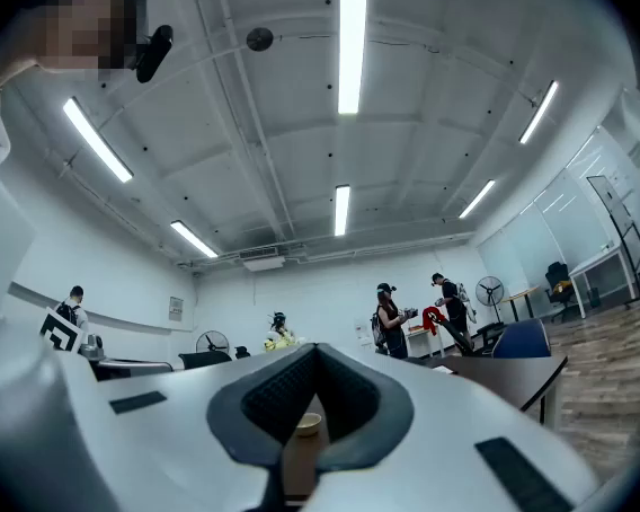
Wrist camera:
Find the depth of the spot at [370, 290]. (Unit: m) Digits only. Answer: 3.738
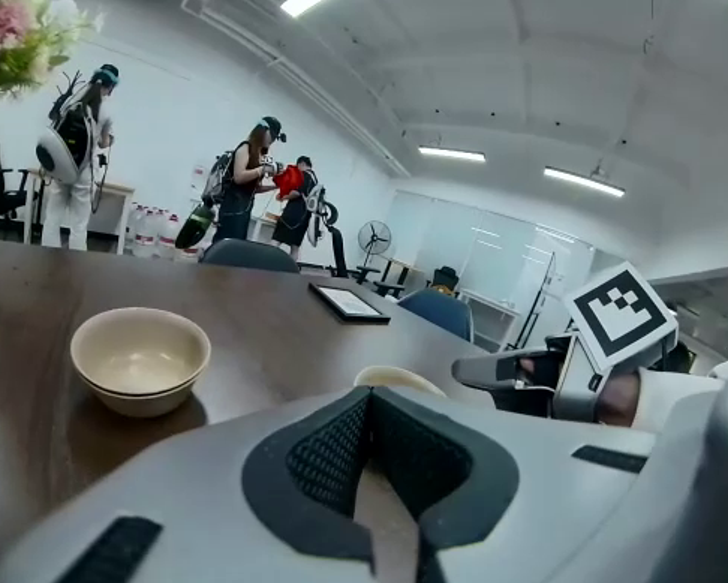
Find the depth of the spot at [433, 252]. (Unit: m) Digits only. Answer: 4.403
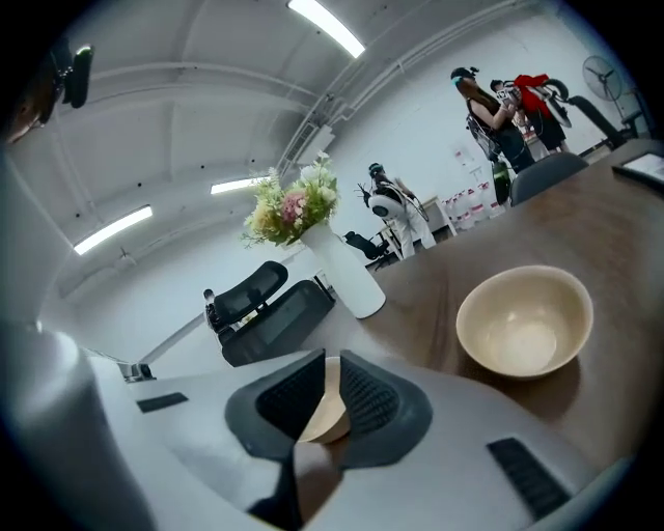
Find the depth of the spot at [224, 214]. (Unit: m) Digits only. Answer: 3.033
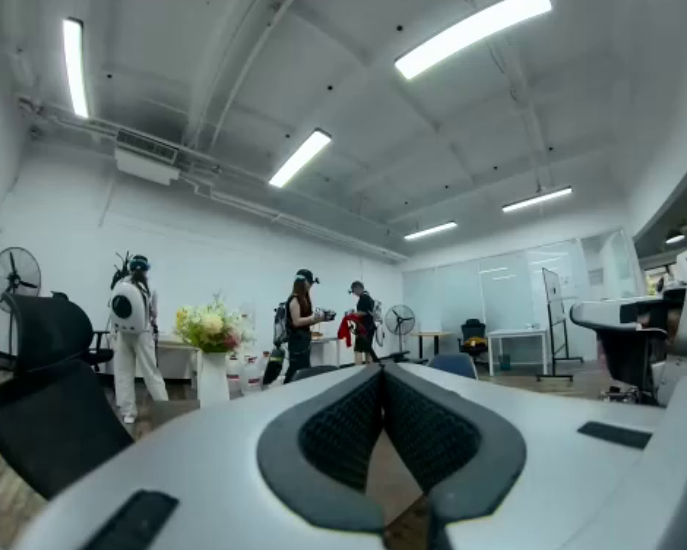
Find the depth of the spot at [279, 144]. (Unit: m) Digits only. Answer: 2.969
